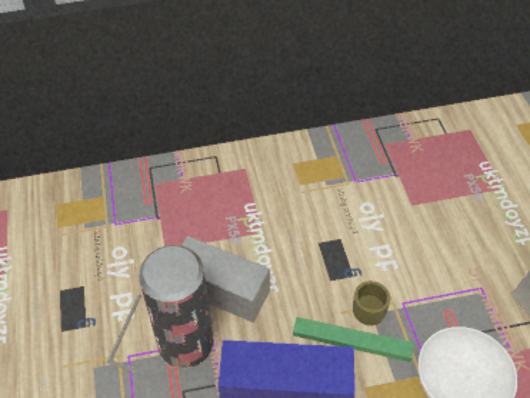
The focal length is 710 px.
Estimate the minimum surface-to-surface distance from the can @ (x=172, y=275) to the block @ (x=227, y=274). 2.0 centimetres
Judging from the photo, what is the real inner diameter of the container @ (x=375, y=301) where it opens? 2.8 centimetres
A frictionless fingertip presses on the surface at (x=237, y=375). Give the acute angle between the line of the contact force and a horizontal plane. 90°
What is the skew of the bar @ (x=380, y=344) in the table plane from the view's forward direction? 76°
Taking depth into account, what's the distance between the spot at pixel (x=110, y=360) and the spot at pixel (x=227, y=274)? 13.6 centimetres
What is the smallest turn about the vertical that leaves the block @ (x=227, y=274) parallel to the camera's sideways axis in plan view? 25°
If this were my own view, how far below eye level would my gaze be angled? 53°
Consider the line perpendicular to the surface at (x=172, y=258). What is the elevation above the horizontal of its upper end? 90°
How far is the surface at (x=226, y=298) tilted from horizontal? 89°
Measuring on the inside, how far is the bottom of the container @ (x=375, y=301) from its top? 2.1 centimetres
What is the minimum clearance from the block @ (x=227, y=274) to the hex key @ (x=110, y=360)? 3.2 centimetres
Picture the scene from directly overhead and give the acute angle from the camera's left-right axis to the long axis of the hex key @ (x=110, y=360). 74°
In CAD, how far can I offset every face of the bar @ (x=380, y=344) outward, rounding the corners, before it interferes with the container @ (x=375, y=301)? 1.1 centimetres
